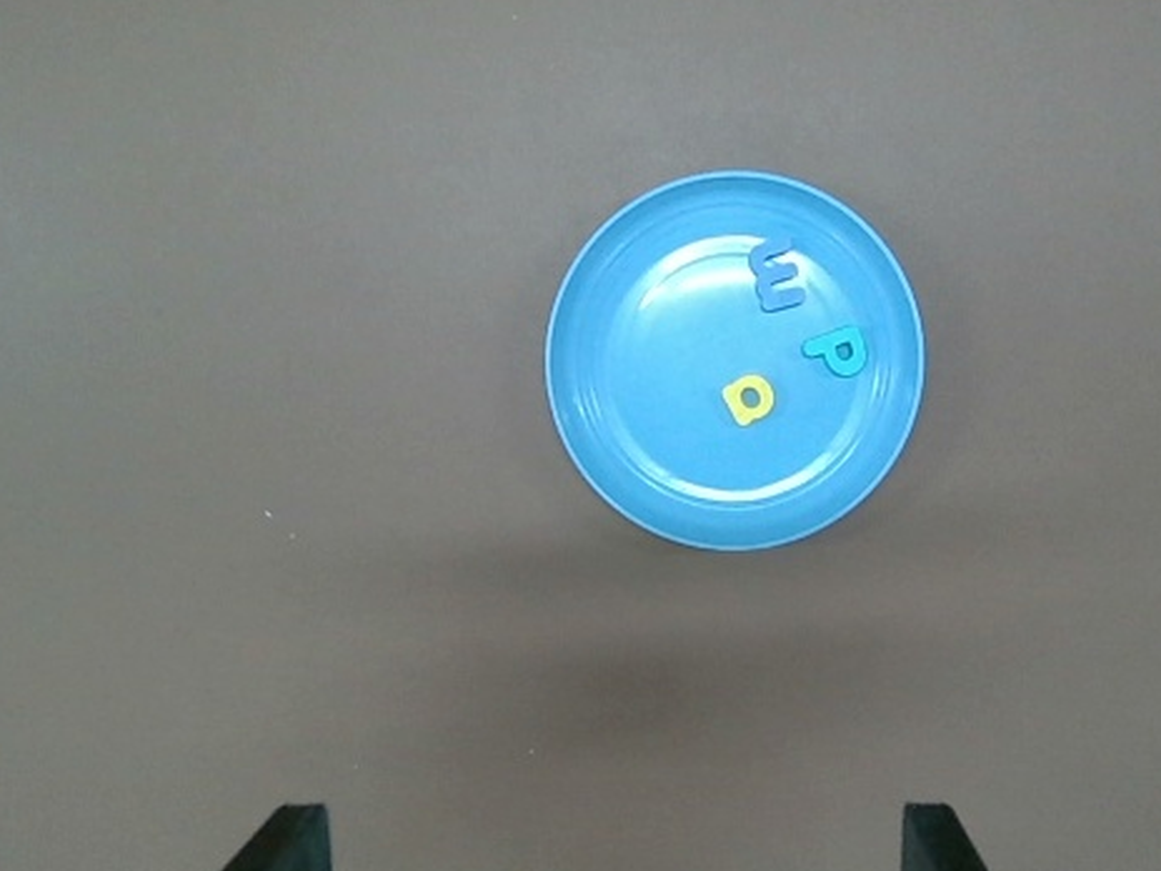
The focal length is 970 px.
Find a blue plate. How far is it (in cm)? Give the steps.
Pixel: (736, 329)
Edge pixels: (546, 361), (922, 361)
Apparent size = 922 - 546 = 376 px
True size ≈ 19.6 cm
Distance = focal length · true size / apparent size = 970 · 19.6 / 376 = 50.6 cm
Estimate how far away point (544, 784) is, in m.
0.566
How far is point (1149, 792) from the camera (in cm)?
56.4
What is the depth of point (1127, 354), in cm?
52.9
